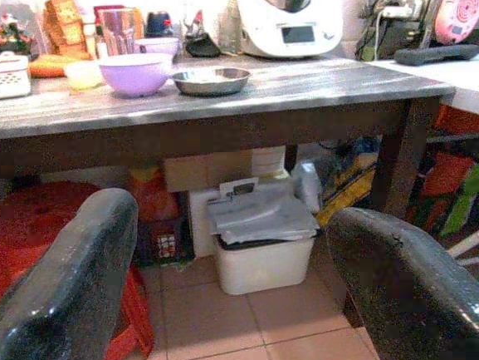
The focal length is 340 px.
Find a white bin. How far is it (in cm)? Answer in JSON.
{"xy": [249, 270], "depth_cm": 109.2}
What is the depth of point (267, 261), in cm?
108.3
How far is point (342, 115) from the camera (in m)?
0.639
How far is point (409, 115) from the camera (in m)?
0.666
